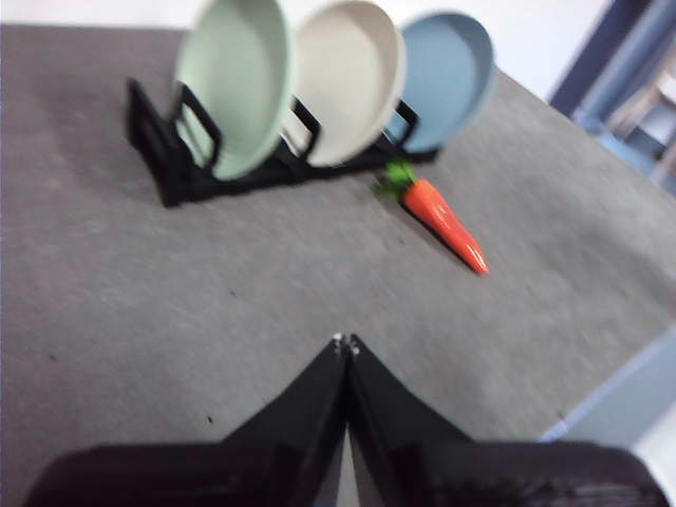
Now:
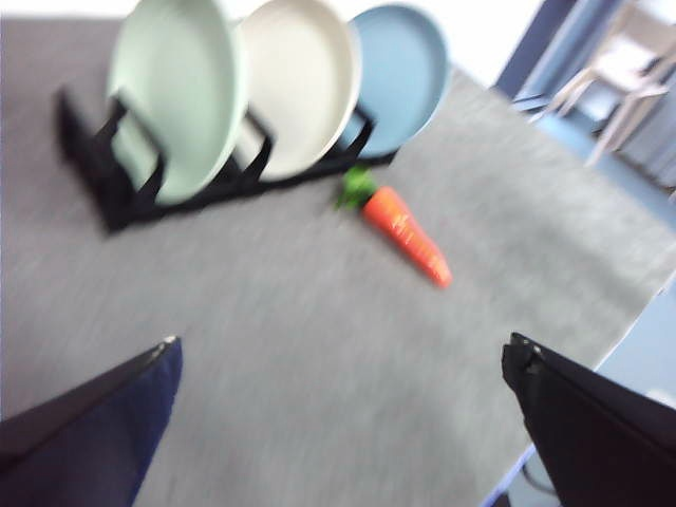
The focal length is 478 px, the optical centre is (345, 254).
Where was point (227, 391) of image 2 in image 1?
[265, 345]
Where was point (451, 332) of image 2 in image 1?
[485, 314]
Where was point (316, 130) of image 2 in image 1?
[359, 118]
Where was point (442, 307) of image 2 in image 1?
[477, 292]
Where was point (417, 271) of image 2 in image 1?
[454, 258]
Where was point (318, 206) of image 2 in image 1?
[360, 194]
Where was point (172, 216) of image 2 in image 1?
[224, 196]
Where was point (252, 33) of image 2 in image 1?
[304, 33]
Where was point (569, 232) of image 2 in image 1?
[616, 233]
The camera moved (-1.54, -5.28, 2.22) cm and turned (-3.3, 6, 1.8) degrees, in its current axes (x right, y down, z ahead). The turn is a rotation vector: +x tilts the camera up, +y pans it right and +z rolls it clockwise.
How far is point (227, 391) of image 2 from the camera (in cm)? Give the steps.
Same point in image 1: (265, 345)
Lens distortion: small
With the camera's turn undone = (265, 345) rotated by (3.3, -6, -1.8) degrees = (216, 322)
Shift in y = 322 - 391 = -69 px
Pixels from centre = 322 - 254 = 68 px
Depth = (focal length * move down - pixels from centre * move ahead) / shift = (478 * (-5.28) - 68 * 2.22) / (-69) = (-2523.84 - 150.96) / (-69) = -2674.8 / (-69) = 38.8 cm
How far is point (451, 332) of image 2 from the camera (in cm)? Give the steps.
Same point in image 1: (485, 314)
Lens distortion: small
With the camera's turn undone = (485, 314) rotated by (3.3, -6, -1.8) degrees = (433, 282)
Shift in y = 282 - 332 = -50 px
Pixels from centre = 282 - 254 = 28 px
Depth = (focal length * move down - pixels from centre * move ahead) / shift = (478 * (-5.28) - 28 * 2.22) / (-50) = (-2523.84 - 62.16) / (-50) = -2586 / (-50) = 51.7 cm
